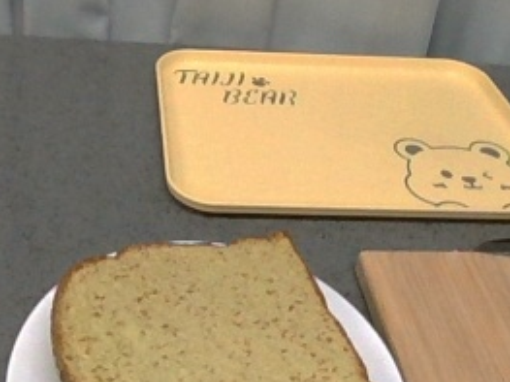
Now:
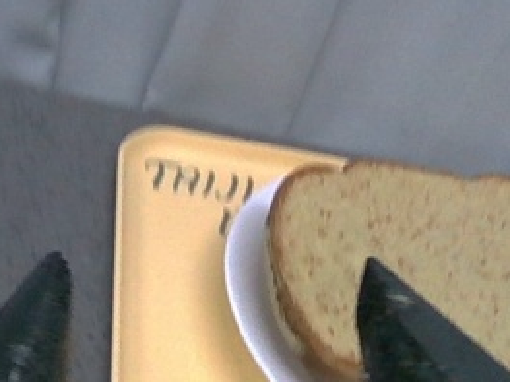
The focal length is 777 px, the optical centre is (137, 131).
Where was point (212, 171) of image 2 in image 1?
[217, 71]
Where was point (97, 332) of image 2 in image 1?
[157, 154]
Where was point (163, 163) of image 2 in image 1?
[185, 71]
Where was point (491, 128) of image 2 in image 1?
[403, 20]
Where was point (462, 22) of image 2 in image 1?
out of view
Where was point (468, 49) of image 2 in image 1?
out of view
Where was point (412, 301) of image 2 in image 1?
on the gripper
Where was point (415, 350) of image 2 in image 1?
on the gripper
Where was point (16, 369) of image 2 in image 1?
on the gripper
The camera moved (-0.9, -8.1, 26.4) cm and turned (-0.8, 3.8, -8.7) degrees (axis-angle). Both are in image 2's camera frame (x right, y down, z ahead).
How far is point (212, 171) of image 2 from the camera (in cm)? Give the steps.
Same point in image 1: (217, 71)
Lens distortion: small
With the camera's turn undone = (217, 71) rotated by (0.8, -3.8, 8.7) degrees = (174, 69)
Parallax in y = 69 - 171 = -102 px
Pixels from centre = 69 - 131 = -62 px
Depth = (focal length * move down - pixels from centre * move ahead) / parallax = (777 * (-8.1) - (-62) * 26.4) / (-102) = (-6293.7 - (-1636.8)) / (-102) = -4656.9 / (-102) = 45.7 cm
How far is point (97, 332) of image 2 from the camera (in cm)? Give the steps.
Same point in image 1: (157, 154)
Lens distortion: small
With the camera's turn undone = (157, 154) rotated by (0.8, -3.8, 8.7) degrees = (103, 142)
Parallax in y = 142 - 332 = -190 px
Pixels from centre = 142 - 131 = 11 px
Depth = (focal length * move down - pixels from centre * move ahead) / parallax = (777 * (-8.1) - 11 * 26.4) / (-190) = (-6293.7 - 290.4) / (-190) = -6584.1 / (-190) = 34.7 cm
